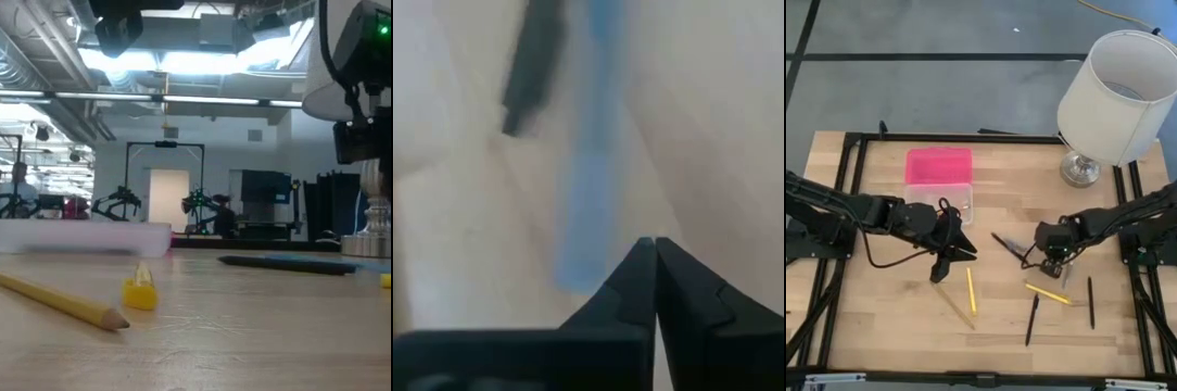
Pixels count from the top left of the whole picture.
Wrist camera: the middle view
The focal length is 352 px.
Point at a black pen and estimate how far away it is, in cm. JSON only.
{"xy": [534, 63], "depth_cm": 12.1}
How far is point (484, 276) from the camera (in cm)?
13.1
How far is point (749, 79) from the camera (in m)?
0.11
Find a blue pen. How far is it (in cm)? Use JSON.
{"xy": [592, 141], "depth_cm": 12.1}
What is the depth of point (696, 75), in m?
0.12
